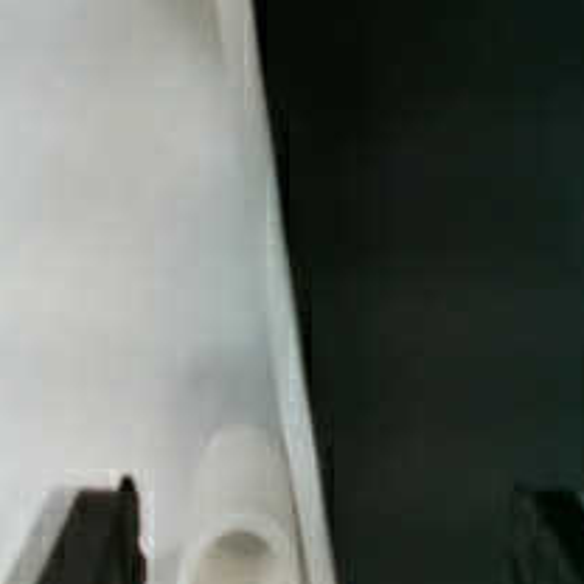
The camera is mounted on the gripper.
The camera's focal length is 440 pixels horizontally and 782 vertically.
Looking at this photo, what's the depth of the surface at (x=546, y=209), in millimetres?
134 millimetres
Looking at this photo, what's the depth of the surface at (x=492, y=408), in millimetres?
147 millimetres
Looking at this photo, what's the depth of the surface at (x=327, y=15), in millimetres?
116 millimetres
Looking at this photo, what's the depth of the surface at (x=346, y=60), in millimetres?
119 millimetres
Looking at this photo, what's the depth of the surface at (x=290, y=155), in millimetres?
123 millimetres
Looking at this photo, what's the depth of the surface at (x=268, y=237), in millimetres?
103 millimetres
